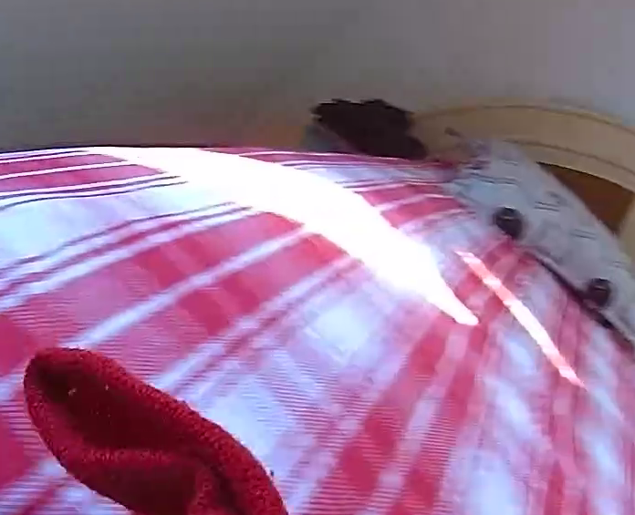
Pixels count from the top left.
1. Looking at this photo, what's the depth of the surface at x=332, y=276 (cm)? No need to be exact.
45 cm
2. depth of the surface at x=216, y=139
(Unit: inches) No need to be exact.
74 in
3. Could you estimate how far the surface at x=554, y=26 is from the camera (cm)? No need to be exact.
155 cm
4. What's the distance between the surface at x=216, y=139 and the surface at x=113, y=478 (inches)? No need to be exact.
73 in
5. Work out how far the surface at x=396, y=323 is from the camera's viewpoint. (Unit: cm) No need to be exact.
47 cm
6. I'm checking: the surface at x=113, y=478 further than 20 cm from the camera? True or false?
false
